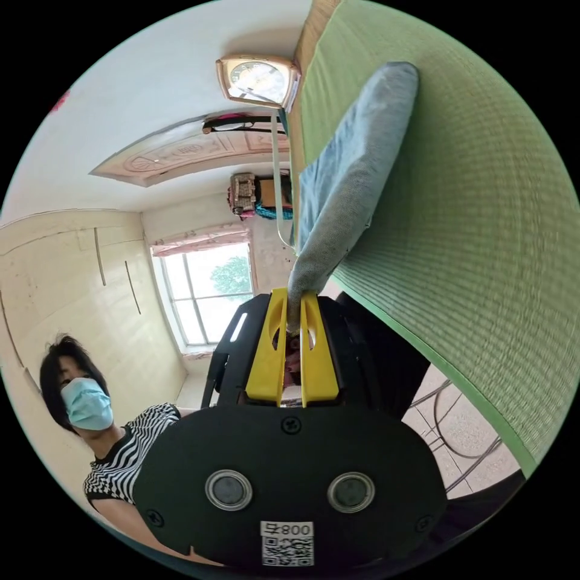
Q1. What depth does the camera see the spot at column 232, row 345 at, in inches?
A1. 3in from the camera.

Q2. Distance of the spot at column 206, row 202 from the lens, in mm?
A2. 2589mm or so.

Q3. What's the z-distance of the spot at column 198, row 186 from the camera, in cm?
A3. 210cm from the camera.

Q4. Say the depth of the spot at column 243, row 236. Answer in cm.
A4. Roughly 286cm.

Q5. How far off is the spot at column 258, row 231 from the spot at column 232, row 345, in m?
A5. 3.11m or so.

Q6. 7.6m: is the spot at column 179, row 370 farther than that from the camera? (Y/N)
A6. N.

